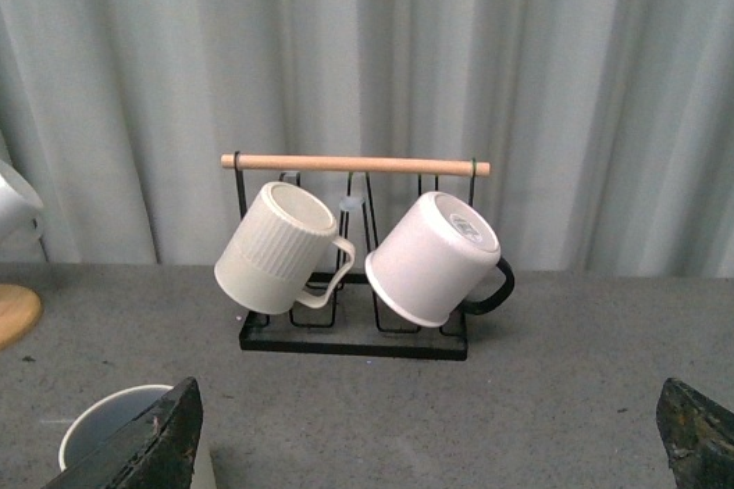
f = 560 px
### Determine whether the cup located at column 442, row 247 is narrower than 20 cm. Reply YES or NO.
YES.

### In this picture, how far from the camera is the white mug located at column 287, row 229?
46.0 cm.

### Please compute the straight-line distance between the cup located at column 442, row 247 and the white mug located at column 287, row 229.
12.9 cm.

